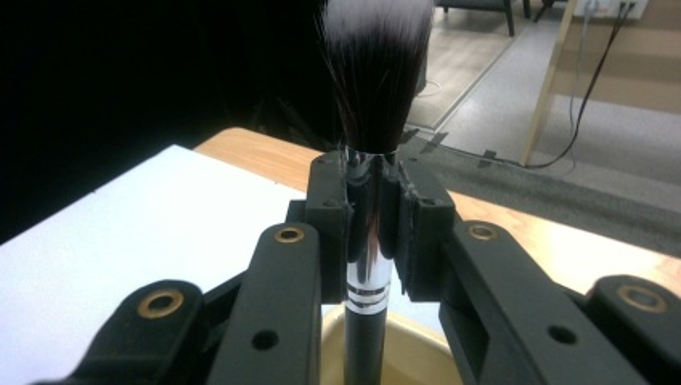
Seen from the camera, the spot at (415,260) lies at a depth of 0.083 meters.
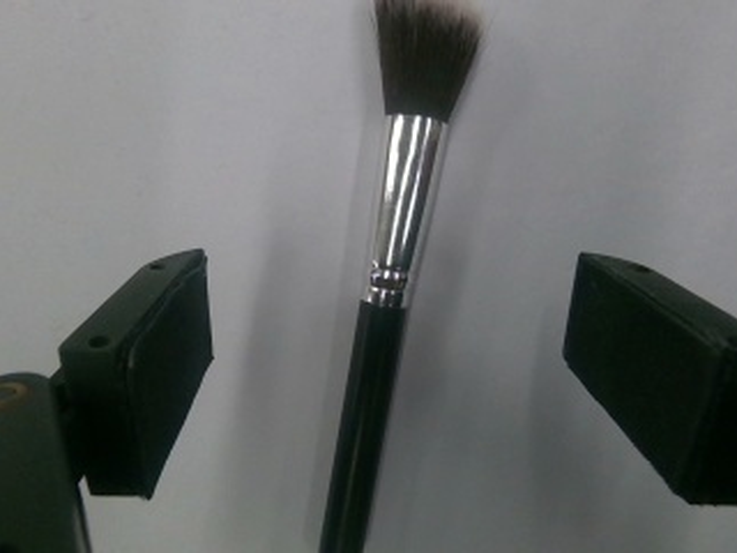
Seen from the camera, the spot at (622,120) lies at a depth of 0.132 meters.
